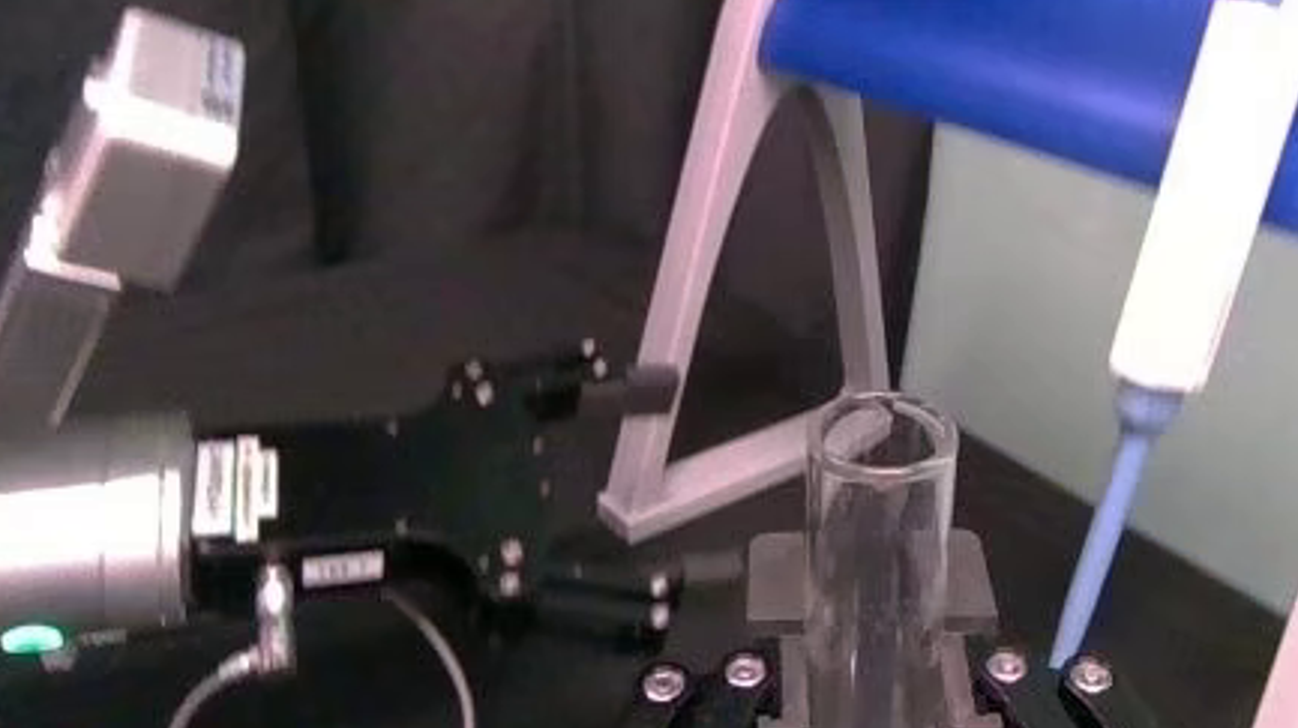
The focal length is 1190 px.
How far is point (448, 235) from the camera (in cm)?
84.7
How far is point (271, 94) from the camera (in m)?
0.724
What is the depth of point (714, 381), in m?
0.669
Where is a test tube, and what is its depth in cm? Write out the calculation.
Position in the image: (846, 537)
Endpoints: (808, 599), (946, 602)
Size in pixels = √((946 - 808)² + (602 - 599)²) = 138 px
Real size ≈ 1.6 cm
Distance from the camera = focal length · real size / size in pixels = 1190 · 1.6 / 138 = 13.8 cm
